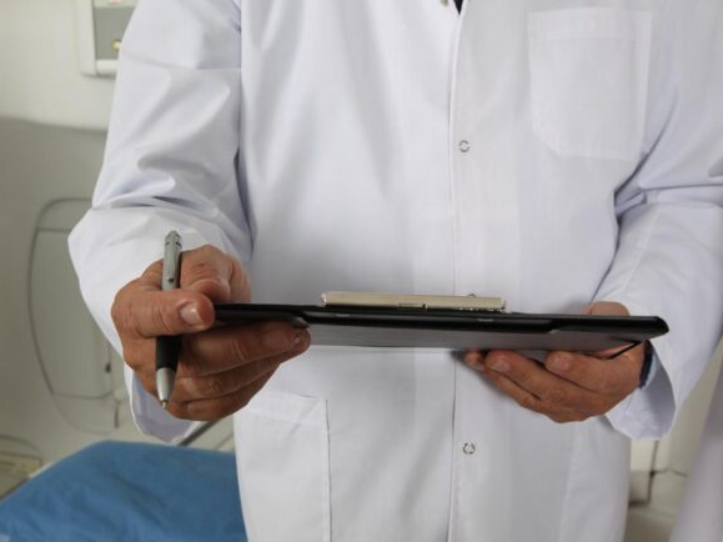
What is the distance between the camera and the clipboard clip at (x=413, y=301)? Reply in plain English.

Its depth is about 0.96 meters.

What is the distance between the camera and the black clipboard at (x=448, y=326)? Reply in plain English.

Its depth is about 0.93 meters.

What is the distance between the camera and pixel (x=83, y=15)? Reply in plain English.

Its depth is about 1.63 meters.

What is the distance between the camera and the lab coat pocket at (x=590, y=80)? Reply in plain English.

Its depth is about 1.24 meters.

